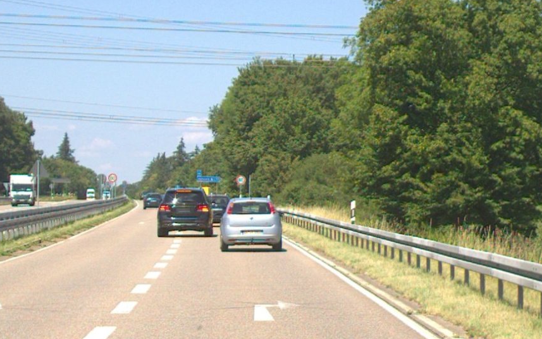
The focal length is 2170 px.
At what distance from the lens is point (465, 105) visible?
7790cm

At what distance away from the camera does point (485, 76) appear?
76785mm

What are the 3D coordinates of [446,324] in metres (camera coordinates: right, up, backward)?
(2.07, -1.81, -25.52)

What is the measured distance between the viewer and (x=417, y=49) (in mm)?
78763

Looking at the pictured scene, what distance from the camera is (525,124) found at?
3034 inches

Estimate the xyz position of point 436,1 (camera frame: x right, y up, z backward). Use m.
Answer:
(5.98, 6.02, -78.50)

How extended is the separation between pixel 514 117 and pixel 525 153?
1301 mm

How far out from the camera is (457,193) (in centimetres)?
7748

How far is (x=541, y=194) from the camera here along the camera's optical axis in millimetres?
77470

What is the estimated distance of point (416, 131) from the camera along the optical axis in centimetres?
7919

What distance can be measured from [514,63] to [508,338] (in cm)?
5521

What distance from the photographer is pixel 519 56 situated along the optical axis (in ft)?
254

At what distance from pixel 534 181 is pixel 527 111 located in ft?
8.13

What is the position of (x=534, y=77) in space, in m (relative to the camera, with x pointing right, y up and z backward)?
(9.50, 3.29, -78.30)

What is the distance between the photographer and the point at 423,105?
79.6 metres

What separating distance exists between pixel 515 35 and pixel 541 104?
2.62m

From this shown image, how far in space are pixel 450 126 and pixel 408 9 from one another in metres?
4.50
